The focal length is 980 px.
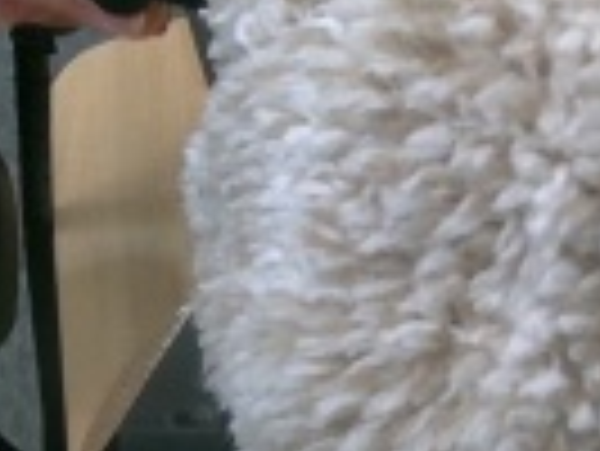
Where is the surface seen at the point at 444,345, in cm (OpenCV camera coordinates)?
(1.0, 0.8, 6.6)

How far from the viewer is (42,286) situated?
1.251ft

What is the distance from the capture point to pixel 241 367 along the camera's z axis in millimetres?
71

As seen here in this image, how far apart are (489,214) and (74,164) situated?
348 mm

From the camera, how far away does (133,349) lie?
0.356m

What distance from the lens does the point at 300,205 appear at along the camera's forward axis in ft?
0.224

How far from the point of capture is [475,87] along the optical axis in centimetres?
6.5

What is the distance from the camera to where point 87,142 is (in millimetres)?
401

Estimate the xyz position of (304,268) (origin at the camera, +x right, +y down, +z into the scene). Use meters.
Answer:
(0.001, 0.003, 0.068)

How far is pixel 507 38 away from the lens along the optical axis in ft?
0.210

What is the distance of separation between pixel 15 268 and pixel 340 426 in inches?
10.36

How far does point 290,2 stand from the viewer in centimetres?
6.9

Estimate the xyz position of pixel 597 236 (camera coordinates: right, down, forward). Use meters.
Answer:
(0.020, 0.001, 0.063)

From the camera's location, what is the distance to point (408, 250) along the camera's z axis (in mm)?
66

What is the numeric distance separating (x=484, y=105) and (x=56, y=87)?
14.58 inches

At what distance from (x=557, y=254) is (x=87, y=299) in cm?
32.1

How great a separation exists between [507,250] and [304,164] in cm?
1.5
